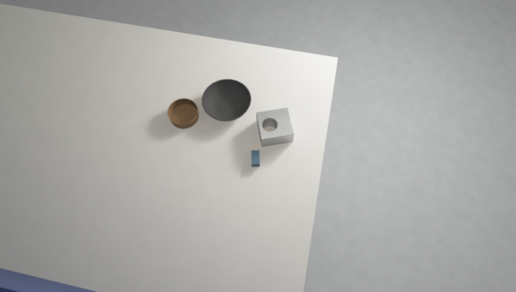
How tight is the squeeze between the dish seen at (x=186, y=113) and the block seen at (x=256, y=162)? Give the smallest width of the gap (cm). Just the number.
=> 19.9
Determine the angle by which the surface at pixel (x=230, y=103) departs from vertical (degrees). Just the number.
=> 90
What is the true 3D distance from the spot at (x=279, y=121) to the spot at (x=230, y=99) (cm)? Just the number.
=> 19.2
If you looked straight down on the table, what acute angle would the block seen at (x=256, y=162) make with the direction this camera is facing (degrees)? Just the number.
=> 0
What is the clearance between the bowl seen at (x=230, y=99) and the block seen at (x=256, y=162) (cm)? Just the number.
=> 10.6
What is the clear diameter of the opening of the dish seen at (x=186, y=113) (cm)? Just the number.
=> 9.0
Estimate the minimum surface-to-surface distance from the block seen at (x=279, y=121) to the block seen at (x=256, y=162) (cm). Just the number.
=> 2.1
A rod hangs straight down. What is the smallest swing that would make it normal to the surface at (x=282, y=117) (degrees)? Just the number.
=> 0
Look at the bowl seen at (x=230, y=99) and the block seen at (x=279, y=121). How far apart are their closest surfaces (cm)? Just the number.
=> 3.0
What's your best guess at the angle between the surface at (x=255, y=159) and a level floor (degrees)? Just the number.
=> 0
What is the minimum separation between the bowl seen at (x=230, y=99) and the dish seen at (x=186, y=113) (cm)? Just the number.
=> 1.7
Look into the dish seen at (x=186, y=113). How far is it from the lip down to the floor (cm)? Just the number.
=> 3.0
